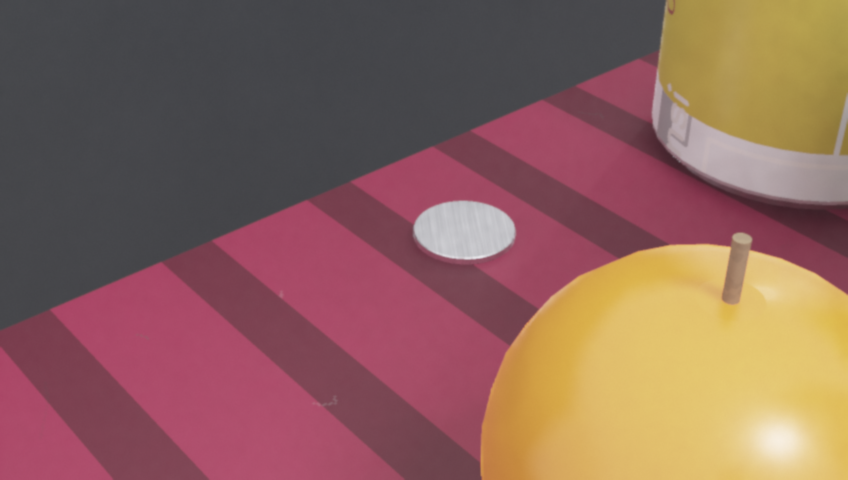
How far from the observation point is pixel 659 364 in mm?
156

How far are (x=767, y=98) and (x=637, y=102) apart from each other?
0.214 ft

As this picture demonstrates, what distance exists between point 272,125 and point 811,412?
48.5 cm

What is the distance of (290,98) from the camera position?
61.2 cm

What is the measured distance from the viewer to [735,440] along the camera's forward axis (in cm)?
14.9

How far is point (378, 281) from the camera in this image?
0.881 feet

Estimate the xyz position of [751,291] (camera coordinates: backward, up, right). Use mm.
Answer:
(-165, -7, 45)

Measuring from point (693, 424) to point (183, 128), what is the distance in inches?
18.05

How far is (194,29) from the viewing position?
0.555 metres

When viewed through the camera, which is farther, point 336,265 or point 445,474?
point 336,265

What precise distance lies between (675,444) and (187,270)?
150mm

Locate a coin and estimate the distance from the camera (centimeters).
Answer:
(464, 232), 28.1 centimeters

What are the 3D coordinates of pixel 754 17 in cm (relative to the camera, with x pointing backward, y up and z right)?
(-26.9, 5.0, 7.5)

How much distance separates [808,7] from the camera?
0.261m

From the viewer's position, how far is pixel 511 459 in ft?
0.546

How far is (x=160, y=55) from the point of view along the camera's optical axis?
1.803ft

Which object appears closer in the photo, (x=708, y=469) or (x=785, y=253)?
(x=708, y=469)

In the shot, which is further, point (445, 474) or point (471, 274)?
point (471, 274)
